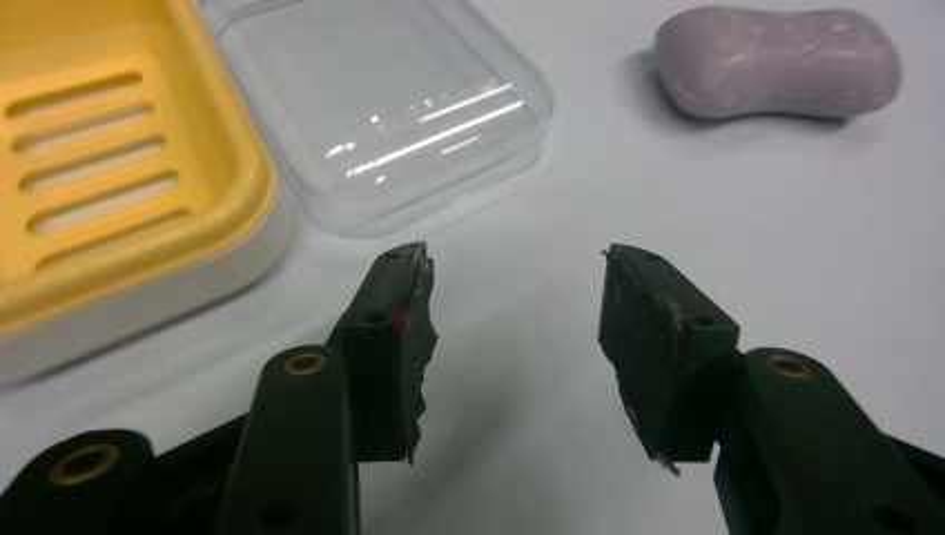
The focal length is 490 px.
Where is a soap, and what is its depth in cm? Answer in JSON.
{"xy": [778, 63], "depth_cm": 18.0}
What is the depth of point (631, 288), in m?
0.09
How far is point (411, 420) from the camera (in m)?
0.08
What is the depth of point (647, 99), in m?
0.20
